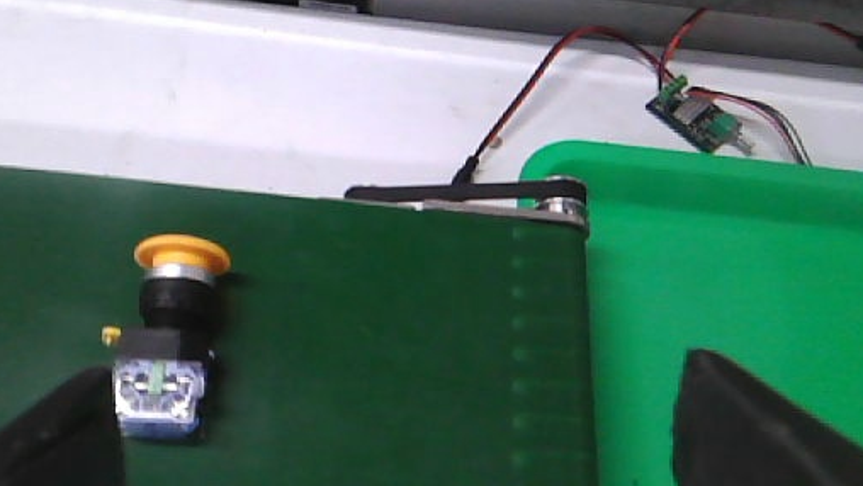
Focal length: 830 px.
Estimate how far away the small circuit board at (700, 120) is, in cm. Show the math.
Real size ≈ 5.0 cm
Endpoints: (661, 90), (729, 142)
Size in the image = √((729 − 661)² + (142 − 90)²) = 86 px
Depth = focal length × real size ÷ size in the image = 830 × 5.0 ÷ 86 = 48.3 cm
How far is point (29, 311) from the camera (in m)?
0.345
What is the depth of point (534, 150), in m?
0.492
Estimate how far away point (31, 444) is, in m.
0.089
